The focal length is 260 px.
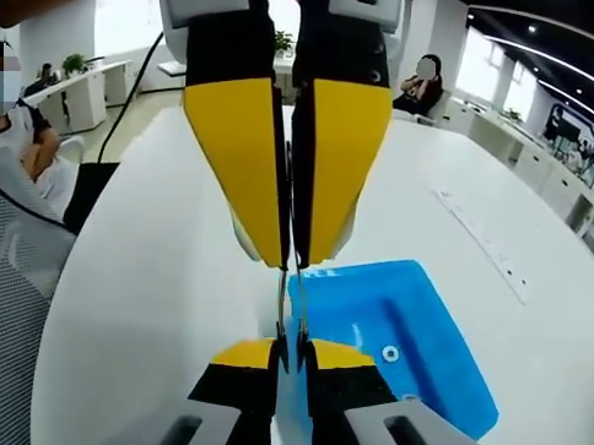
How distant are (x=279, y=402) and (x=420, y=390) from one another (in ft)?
0.390

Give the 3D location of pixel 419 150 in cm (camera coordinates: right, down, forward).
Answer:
(32.3, -19.2, 61.6)

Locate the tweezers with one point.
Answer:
(282, 302)

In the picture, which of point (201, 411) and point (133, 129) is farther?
point (133, 129)

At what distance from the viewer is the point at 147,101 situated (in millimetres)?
3310

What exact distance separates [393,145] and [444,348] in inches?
21.47

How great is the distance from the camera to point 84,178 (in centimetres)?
66.5

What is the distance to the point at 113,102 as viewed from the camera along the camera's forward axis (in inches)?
118.17

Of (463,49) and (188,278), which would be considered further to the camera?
(463,49)

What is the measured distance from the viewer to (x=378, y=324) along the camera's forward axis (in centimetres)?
22.1

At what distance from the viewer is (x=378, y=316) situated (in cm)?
22.7

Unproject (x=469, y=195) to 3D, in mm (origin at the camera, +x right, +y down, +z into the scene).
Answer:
(367, -58, 464)

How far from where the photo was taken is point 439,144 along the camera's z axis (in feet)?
2.343

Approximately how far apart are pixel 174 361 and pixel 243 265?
120 mm

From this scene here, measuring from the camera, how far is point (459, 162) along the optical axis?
61.8 centimetres

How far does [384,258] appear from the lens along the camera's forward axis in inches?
11.58

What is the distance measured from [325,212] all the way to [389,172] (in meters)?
0.456
